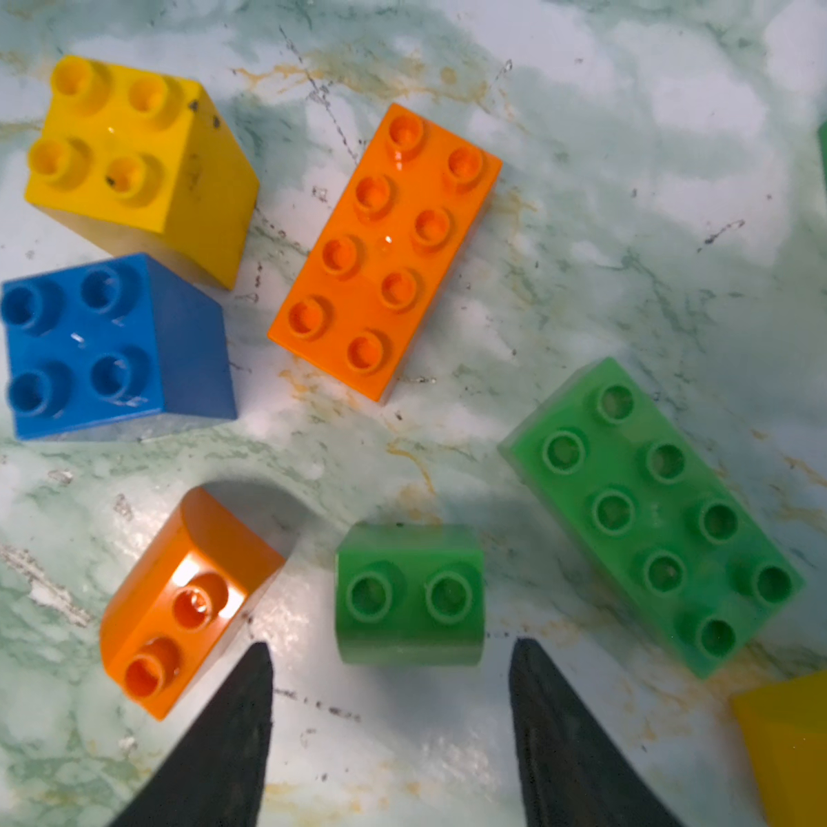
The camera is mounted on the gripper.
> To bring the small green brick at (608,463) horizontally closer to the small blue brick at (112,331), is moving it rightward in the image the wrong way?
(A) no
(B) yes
(B)
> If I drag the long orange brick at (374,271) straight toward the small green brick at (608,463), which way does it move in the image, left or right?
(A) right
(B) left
(A)
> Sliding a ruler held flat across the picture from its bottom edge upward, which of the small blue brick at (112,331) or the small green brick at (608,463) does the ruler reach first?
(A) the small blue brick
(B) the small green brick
(B)
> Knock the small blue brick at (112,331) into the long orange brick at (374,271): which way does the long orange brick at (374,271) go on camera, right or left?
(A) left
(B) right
(B)
